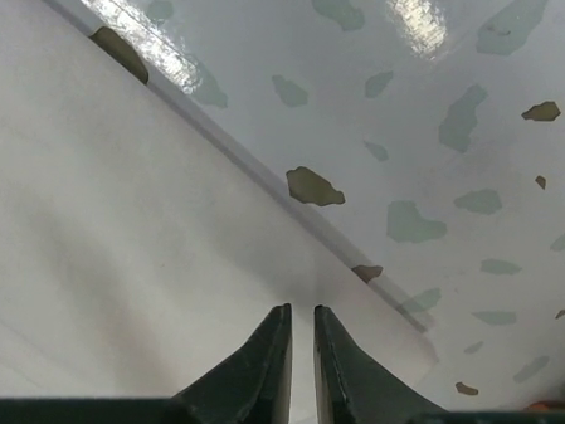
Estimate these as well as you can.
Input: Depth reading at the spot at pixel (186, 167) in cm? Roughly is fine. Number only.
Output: 15
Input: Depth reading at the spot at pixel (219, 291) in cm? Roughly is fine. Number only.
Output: 17
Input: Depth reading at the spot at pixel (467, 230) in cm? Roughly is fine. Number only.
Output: 16
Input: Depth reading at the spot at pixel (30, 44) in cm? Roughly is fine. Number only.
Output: 13
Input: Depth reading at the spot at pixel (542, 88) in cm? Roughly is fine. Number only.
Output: 13
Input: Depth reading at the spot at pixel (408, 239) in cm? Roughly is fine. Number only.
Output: 16
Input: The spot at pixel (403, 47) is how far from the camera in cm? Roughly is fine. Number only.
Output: 13
